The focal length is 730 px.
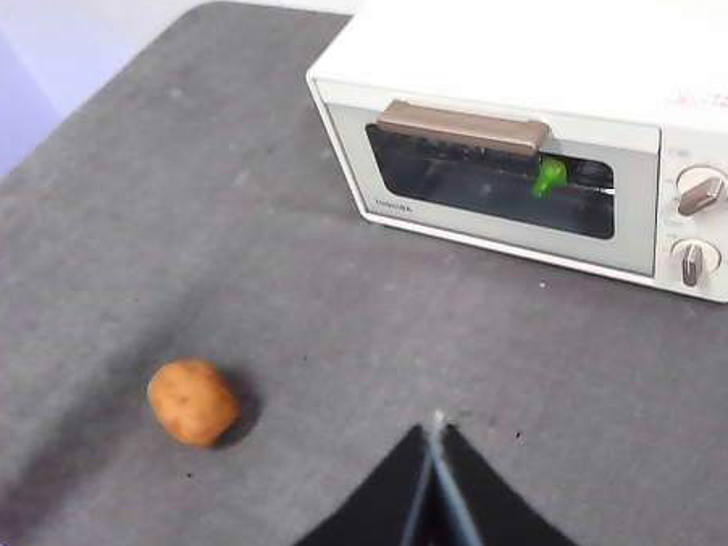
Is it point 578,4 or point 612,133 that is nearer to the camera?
point 612,133

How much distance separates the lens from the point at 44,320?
0.799 m

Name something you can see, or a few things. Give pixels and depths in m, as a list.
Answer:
- potato [194, 403]: 0.614 m
- oven [552, 117]: 0.517 m

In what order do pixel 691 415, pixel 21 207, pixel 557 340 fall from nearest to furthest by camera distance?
pixel 691 415 < pixel 557 340 < pixel 21 207

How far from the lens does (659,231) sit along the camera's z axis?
0.547m

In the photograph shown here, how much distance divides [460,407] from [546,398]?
72 mm

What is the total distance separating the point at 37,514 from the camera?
0.648m

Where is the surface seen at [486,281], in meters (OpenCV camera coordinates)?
(0.116, 0.008, 0.682)

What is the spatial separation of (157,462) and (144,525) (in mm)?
56

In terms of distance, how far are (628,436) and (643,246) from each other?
15.3 centimetres

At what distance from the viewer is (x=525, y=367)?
0.612 metres

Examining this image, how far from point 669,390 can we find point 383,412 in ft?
0.778

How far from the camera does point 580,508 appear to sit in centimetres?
52.4

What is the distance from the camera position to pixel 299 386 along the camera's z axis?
0.661 metres

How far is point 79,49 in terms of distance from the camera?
1.501 m

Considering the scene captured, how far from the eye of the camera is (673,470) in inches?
20.53

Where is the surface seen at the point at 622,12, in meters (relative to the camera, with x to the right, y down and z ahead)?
(0.201, -0.203, 0.559)
